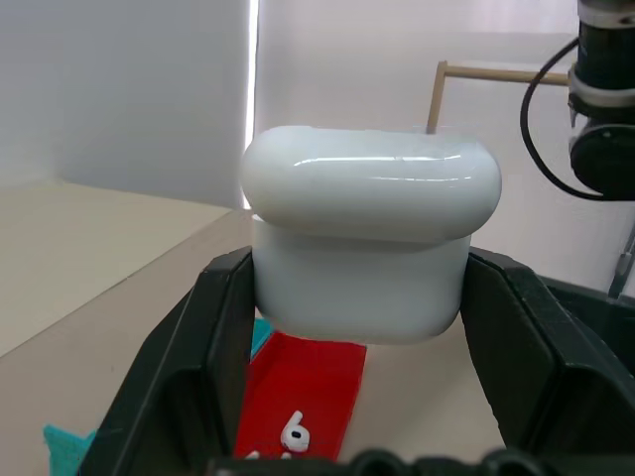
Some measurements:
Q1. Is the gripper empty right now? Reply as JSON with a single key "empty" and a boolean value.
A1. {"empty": false}

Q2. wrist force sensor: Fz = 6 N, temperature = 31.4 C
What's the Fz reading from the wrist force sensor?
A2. The wrist force sensor reads an Fz of 6 N.

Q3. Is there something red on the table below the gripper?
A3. Yes, there is.

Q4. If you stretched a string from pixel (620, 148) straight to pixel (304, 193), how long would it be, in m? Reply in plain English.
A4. Between pixel (620, 148) and pixel (304, 193), the distance is 0.290 m.

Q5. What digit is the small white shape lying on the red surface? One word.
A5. Six

